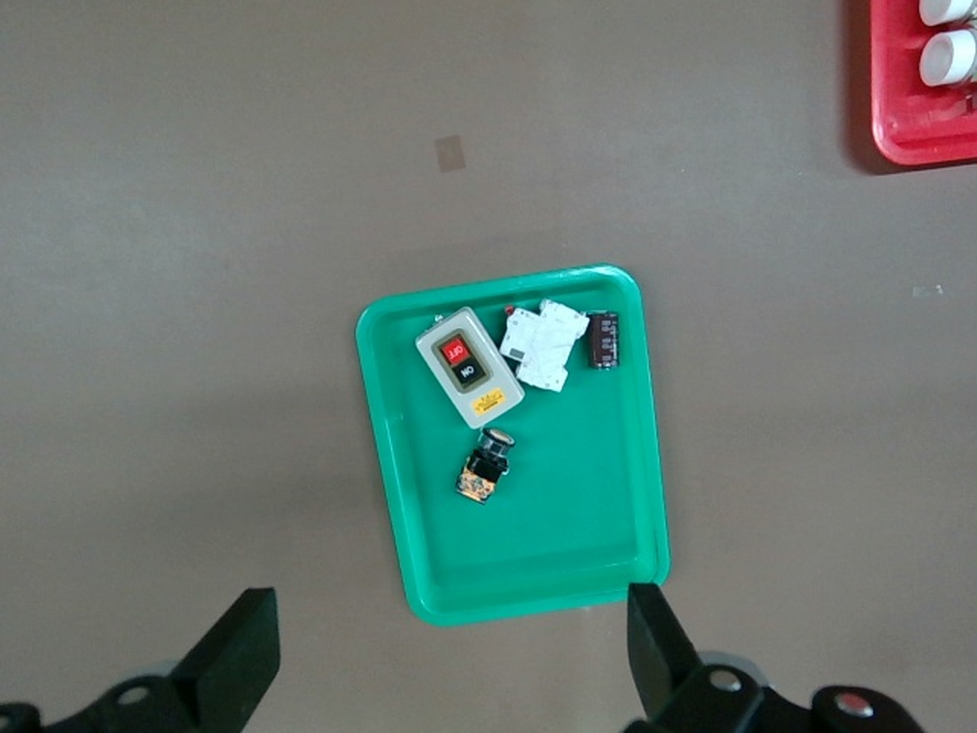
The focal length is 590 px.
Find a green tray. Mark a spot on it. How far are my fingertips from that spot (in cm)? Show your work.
Where the fingertips would meet: pixel (456, 596), depth ≈ 16.4 cm
Green tray: pixel (571, 527), depth ≈ 60.4 cm
Ahead = object depth - fingertip depth = 60.4 - 16.4 = 44.0 cm
Right of the fingertips ≈ 9.0 cm
Down from the fingertips ≈ 9.5 cm
Total distance = sqrt(ahead^2 + right^2 + down^2) = sqrt(44.0^2 + 9.0^2 + 9.5^2) = 45.9 cm
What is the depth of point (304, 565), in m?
0.611
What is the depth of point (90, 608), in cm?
61.7
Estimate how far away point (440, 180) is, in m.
0.548
